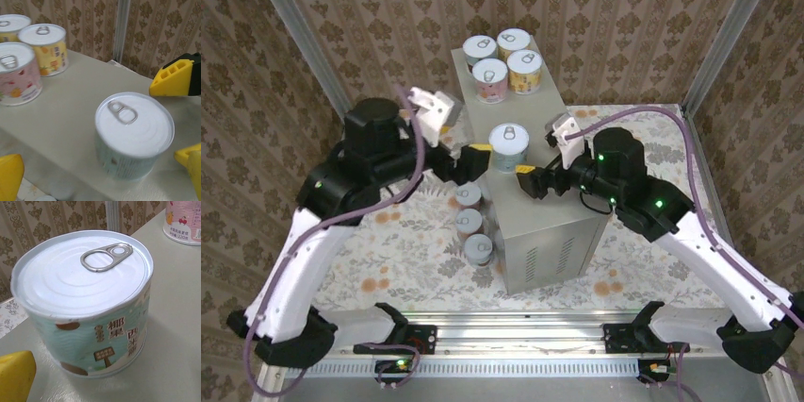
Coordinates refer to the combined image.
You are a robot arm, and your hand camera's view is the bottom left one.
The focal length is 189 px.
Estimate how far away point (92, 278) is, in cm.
9.7
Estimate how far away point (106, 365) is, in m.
0.11
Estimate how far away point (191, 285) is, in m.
0.18
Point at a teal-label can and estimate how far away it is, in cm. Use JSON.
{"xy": [83, 306], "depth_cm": 8.3}
